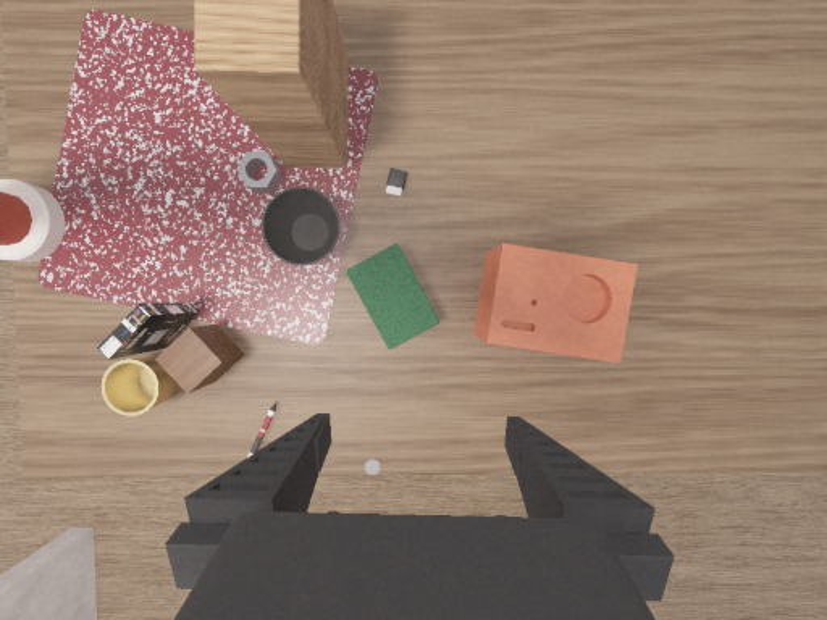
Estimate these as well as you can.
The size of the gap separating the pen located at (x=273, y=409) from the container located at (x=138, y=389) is 0.107 metres.
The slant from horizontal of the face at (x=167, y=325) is 90°.
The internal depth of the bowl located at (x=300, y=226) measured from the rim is 0.032 metres.
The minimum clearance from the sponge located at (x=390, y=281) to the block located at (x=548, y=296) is 0.044 metres.
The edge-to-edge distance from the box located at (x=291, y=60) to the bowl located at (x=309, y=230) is 0.032 metres.
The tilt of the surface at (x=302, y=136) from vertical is 0°.
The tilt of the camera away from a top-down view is 2°.
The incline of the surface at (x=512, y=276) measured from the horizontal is 0°.
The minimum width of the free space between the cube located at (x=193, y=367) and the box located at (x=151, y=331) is 0.020 metres.
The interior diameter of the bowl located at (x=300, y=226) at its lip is 0.079 metres.
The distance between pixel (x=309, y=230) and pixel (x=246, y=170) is 0.091 metres.
